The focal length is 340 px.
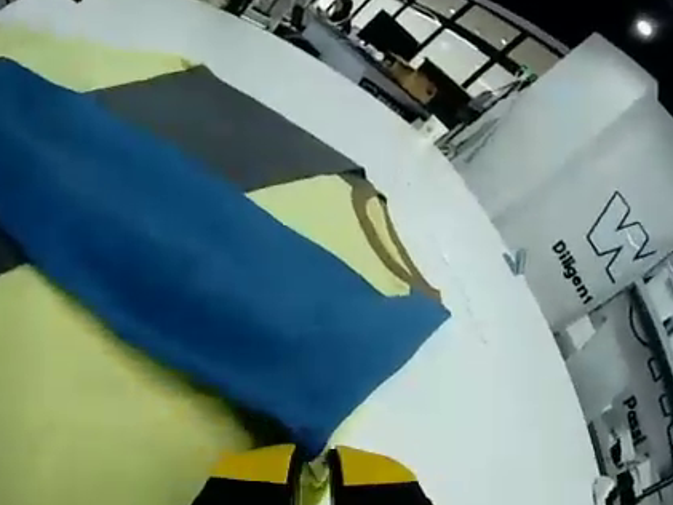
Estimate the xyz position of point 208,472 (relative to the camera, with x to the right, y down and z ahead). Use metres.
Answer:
(-0.045, 0.078, 0.095)

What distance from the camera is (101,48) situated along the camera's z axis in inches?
8.01

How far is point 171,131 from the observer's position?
7.71 inches

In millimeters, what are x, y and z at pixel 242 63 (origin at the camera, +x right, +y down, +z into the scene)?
(-115, -253, 382)

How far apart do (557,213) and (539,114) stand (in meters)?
0.78

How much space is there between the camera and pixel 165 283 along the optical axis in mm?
122

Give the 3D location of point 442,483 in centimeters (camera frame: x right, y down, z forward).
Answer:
(7.3, 14.5, 17.3)

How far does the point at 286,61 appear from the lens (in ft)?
1.75

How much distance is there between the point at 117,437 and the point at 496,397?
0.34 meters

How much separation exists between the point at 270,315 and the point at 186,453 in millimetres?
71

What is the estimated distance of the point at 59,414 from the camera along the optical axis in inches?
2.82

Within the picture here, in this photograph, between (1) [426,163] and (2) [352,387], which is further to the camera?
(1) [426,163]

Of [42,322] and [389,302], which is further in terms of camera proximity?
[389,302]

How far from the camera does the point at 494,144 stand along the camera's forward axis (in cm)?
239.3

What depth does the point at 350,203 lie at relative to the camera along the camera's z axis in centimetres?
30.5

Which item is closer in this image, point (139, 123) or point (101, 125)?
point (101, 125)

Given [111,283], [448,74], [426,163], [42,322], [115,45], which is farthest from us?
[448,74]

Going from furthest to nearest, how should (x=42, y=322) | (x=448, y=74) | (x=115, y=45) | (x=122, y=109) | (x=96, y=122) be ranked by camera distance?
(x=448, y=74) → (x=115, y=45) → (x=122, y=109) → (x=96, y=122) → (x=42, y=322)

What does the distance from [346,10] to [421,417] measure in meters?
3.89

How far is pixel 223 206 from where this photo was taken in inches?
6.95

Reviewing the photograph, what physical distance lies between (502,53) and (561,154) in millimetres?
1914

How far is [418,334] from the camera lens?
0.778 feet

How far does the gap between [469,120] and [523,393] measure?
2.47 meters
